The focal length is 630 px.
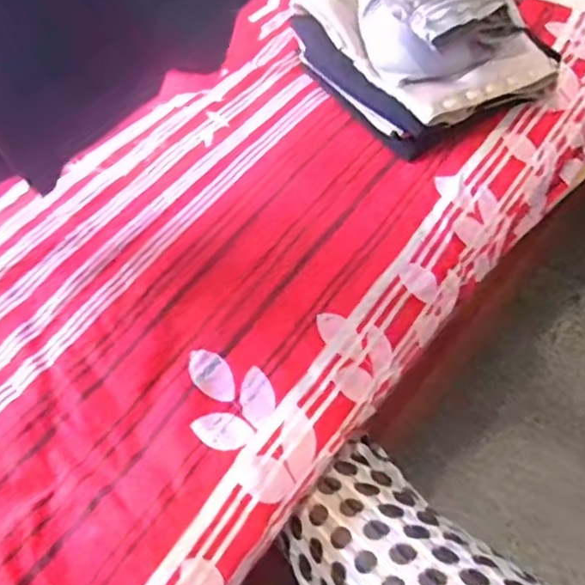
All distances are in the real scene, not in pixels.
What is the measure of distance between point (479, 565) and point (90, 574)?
0.313 metres

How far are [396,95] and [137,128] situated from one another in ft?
1.063

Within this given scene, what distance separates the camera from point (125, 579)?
489 mm

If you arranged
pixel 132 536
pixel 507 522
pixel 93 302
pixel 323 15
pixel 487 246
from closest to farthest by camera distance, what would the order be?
pixel 132 536, pixel 93 302, pixel 487 246, pixel 323 15, pixel 507 522

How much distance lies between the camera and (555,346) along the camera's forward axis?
1155 millimetres

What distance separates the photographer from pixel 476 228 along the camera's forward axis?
71.4 centimetres

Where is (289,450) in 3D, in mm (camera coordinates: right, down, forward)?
(-3, 140, 562)

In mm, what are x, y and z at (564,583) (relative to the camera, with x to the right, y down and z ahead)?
(388, 417, 930)

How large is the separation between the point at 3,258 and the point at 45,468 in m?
0.254

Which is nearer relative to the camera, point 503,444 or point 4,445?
point 4,445

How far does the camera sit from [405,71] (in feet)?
2.492

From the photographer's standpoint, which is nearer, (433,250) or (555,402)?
(433,250)

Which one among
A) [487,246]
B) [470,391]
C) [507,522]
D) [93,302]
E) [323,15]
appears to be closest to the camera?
[93,302]

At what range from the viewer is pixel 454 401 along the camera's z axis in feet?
3.542

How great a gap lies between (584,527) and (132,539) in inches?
29.45

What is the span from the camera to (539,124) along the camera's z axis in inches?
31.61

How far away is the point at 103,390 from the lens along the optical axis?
1.932ft

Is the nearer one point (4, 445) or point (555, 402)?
point (4, 445)

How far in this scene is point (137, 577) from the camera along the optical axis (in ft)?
1.609

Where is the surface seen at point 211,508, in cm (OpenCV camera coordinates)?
(-6.8, 18.1, 52.6)

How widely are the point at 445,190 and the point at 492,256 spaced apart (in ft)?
0.304

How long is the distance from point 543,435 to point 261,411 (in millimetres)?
658

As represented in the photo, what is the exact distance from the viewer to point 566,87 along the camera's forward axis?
0.829m
